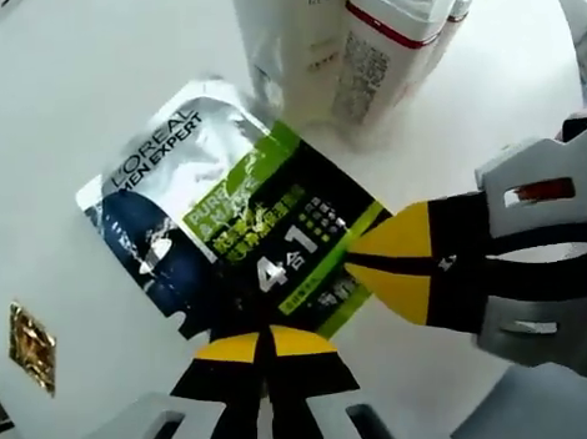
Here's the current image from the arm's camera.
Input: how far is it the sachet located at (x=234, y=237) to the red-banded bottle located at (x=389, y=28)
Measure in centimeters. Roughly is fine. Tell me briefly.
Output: About 11 cm apart.
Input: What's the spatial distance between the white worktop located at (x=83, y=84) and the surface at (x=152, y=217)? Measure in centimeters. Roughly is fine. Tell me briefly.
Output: Roughly 15 cm.
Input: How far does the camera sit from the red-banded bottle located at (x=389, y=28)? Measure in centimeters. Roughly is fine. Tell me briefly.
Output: 6 cm or so.
